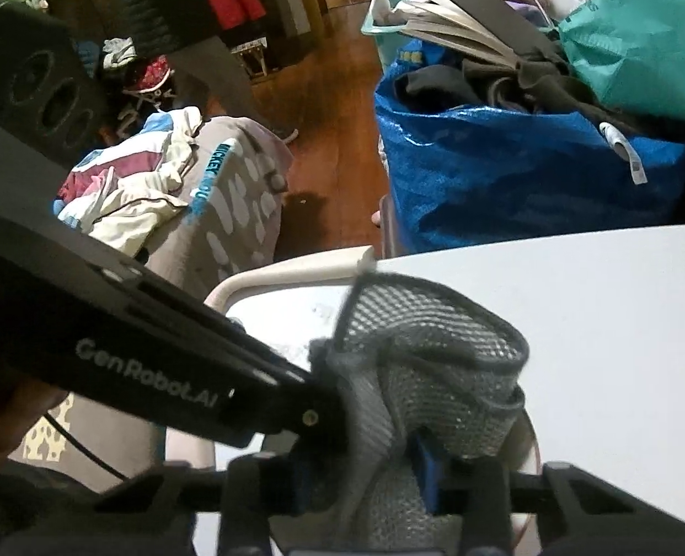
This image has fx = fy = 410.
The surface at 461,1 or the cloth seen at 439,368: which one is farther away from the camera?
The surface at 461,1.
The surface at 550,433 or the surface at 194,172: which one is farther away from the camera?
The surface at 194,172.
The surface at 49,123 or the surface at 662,72: which one is farther away from the camera?
The surface at 662,72.
The surface at 470,295 or the surface at 116,50: which one is farther away from the camera?
The surface at 116,50.
